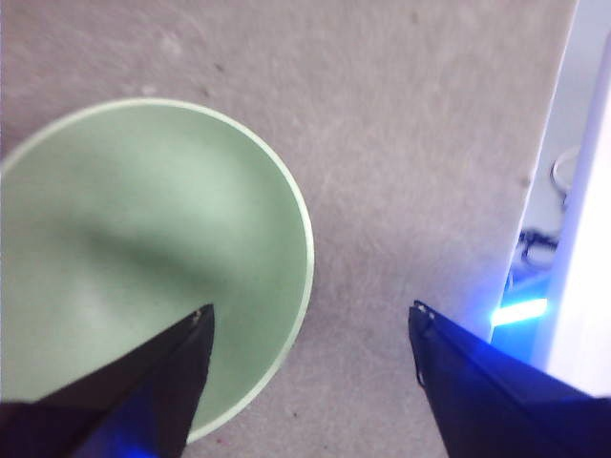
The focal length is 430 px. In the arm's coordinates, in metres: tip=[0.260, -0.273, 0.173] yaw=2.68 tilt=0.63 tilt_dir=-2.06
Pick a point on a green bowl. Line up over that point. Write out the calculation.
Green bowl: at (143, 259)
Where the gripper would land: (309, 334)
Error right in the image ≈ -0.101 m
Error up in the image ≈ 0.045 m
Image right, in the arm's axes = (cos(yaw), sin(yaw)) = (cos(2.68), sin(2.68)) = (-0.895, 0.445)
Image up, in the arm's axes = (-sin(yaw), cos(yaw)) = (-0.445, -0.895)
Move = error right · image right + error up · image up = -0.101 · (-0.895, 0.445) + 0.045 · (-0.445, -0.895) = (0.070, -0.085) m
Target = tip + move = (0.260, -0.273) + (0.070, -0.085) = (0.330, -0.358) m
Length of the move = √(0.070² + (-0.085)²) = 0.110 m
Lined up to begin with (within 0.02 m)? 0.110 ≥ 0.02, so no
